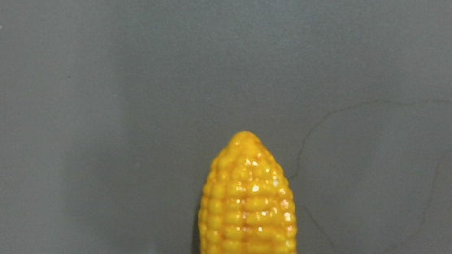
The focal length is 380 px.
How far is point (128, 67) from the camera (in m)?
0.17
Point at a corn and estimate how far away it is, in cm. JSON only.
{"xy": [248, 230], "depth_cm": 13.2}
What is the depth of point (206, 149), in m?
0.17
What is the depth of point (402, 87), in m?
0.17
